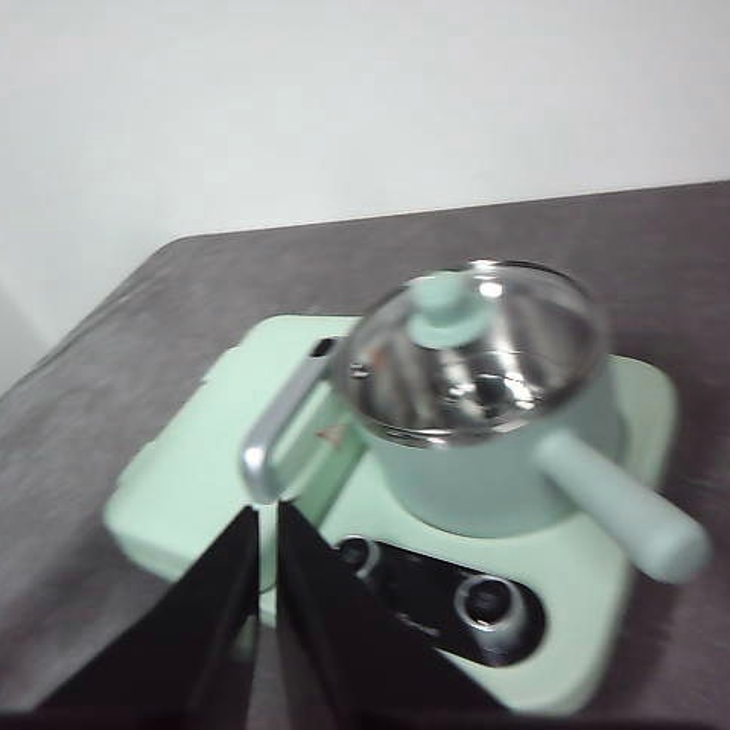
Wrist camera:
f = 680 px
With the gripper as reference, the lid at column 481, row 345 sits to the right.
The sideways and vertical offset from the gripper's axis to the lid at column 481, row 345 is 12.5 centimetres to the right and 6.3 centimetres down.
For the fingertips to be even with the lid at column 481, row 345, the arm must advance 27.0 centimetres.
